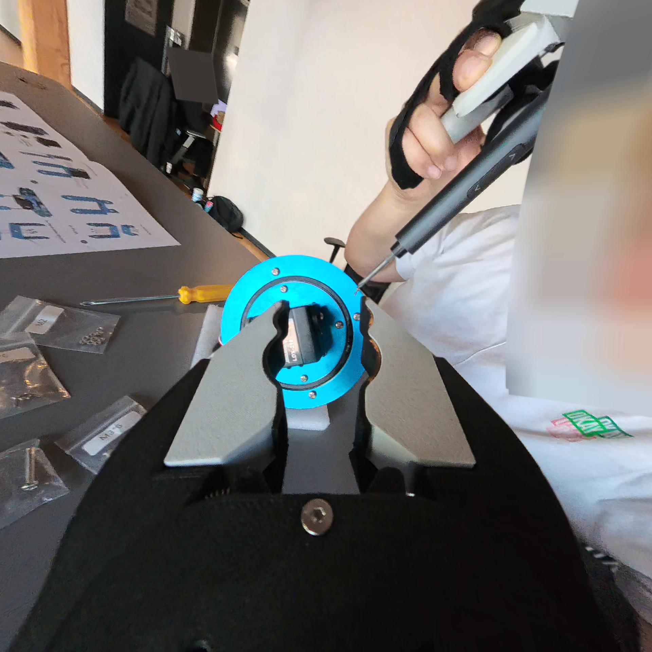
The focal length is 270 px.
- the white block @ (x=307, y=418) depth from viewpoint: 23 cm
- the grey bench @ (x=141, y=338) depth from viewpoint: 23 cm
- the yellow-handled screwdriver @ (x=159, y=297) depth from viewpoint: 26 cm
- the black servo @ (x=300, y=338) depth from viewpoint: 19 cm
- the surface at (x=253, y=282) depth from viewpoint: 21 cm
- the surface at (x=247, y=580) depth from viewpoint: 4 cm
